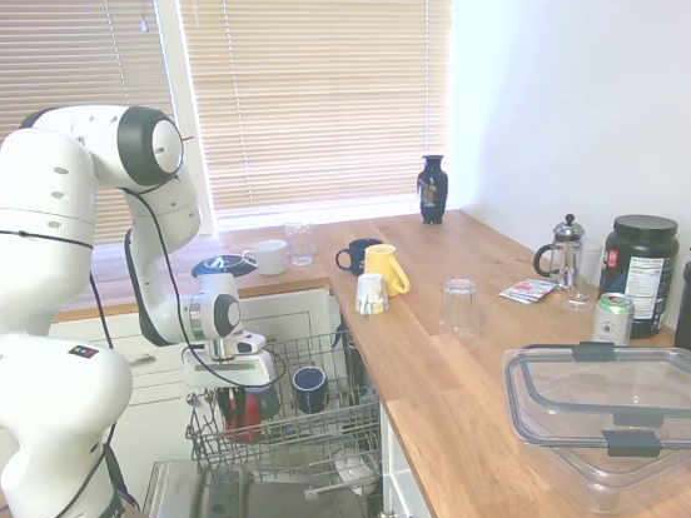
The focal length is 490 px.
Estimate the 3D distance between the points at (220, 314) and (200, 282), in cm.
11.3
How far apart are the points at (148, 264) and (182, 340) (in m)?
0.18
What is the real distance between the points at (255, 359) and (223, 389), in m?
0.12
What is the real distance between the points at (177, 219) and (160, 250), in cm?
7.4
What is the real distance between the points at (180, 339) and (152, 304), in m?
0.09
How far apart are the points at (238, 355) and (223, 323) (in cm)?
12.9
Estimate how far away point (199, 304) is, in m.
0.93
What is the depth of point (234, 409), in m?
1.09
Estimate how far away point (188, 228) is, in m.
0.80
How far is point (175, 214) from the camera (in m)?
0.78
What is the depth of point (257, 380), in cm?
105.8
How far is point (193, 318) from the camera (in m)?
0.93
